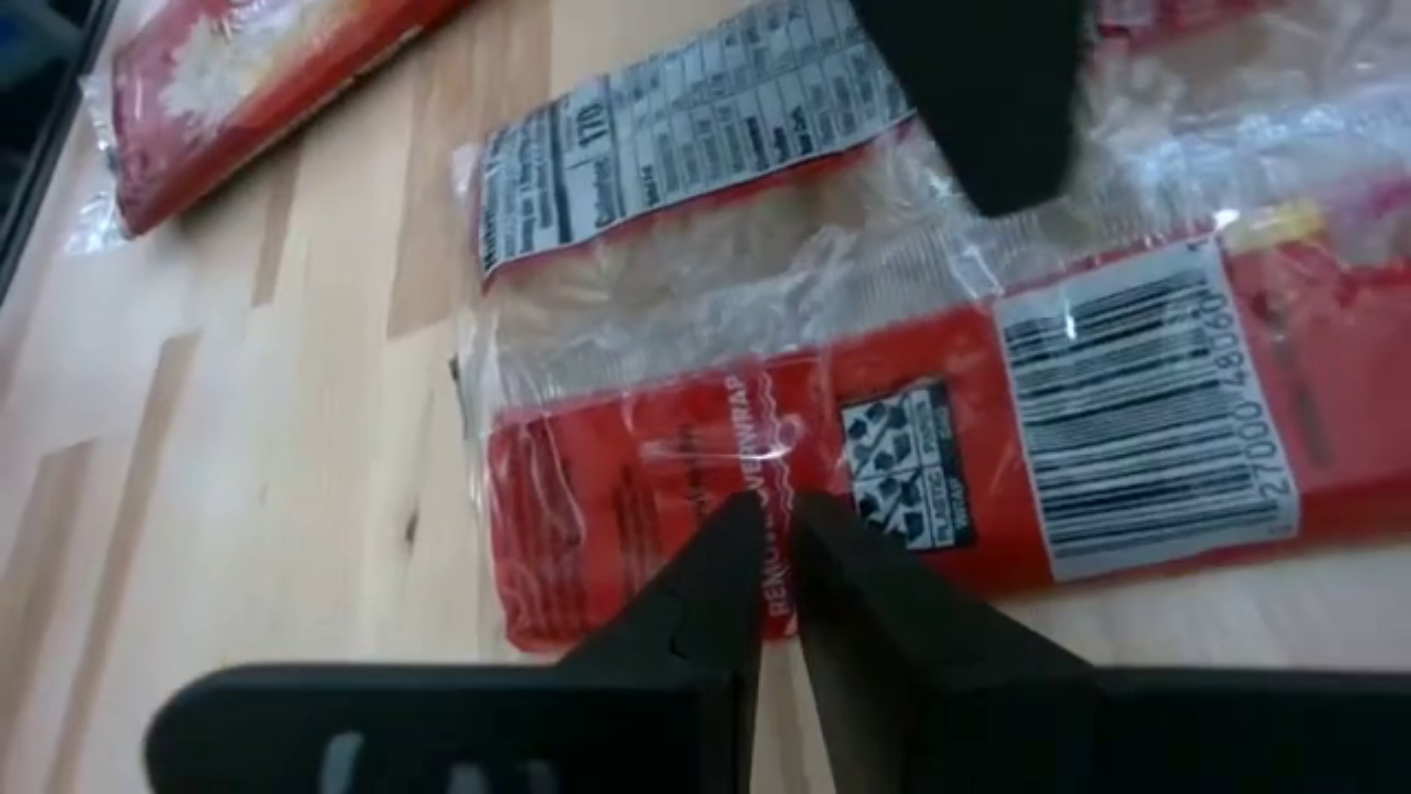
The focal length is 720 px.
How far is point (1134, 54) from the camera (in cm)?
10.2
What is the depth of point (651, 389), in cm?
11.2
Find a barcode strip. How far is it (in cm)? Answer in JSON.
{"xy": [1154, 451], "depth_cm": 8.4}
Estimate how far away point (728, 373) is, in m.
0.108
